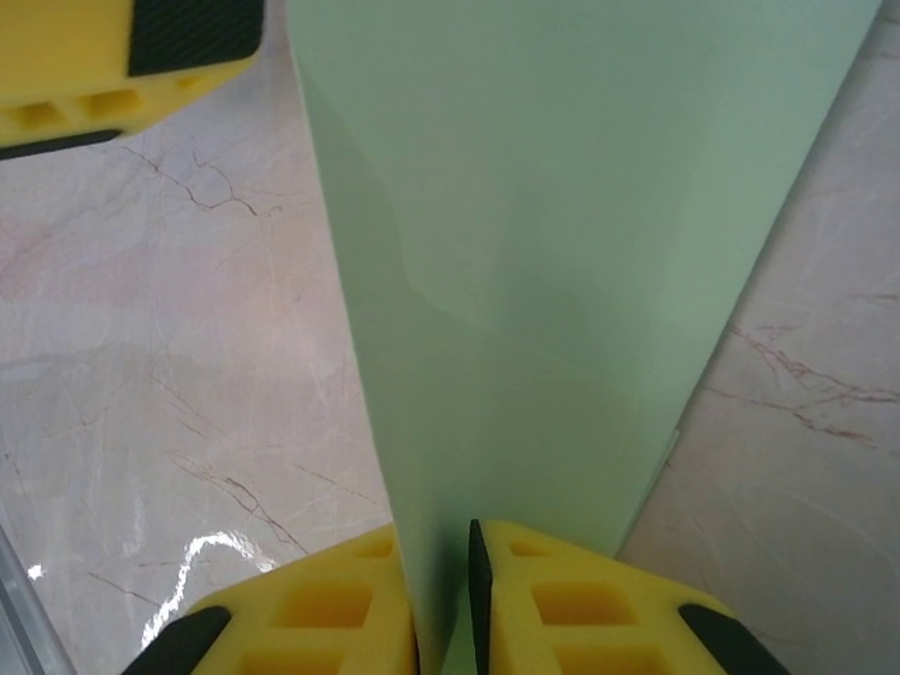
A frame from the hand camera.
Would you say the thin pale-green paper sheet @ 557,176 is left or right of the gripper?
Easy: right.
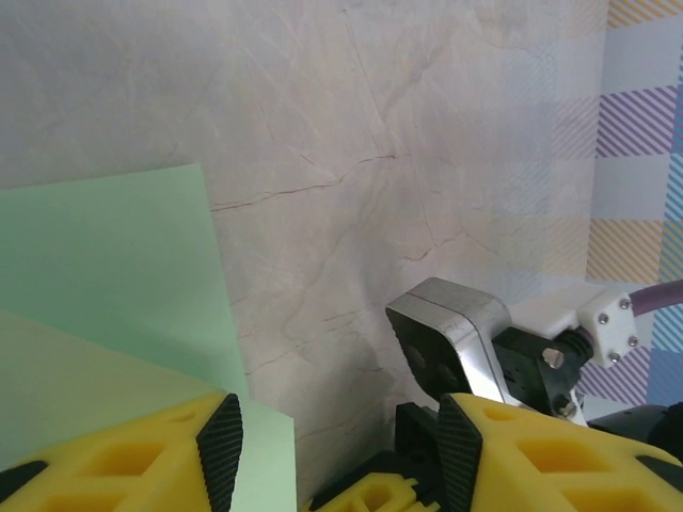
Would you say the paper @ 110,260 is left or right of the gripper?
Easy: left.
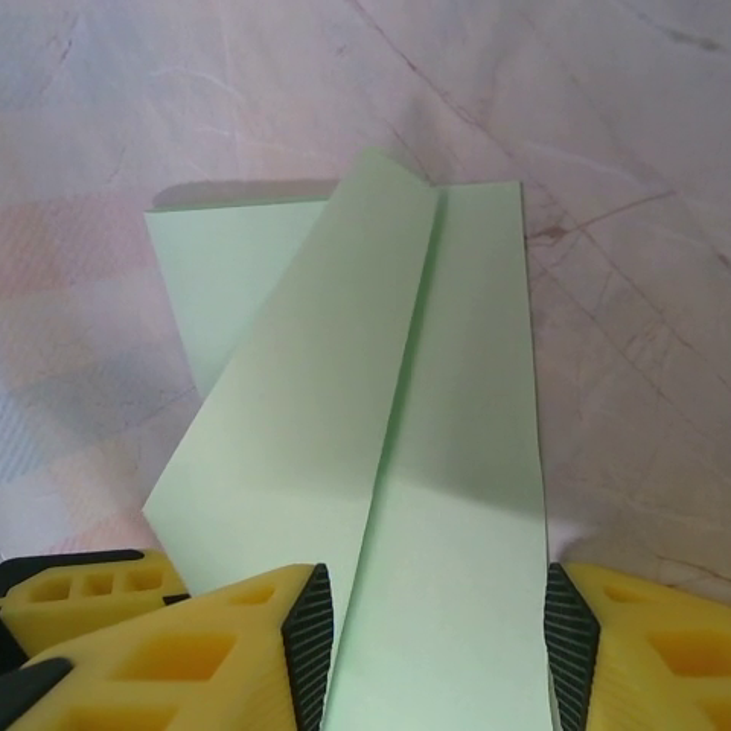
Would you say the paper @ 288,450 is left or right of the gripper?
Easy: left.
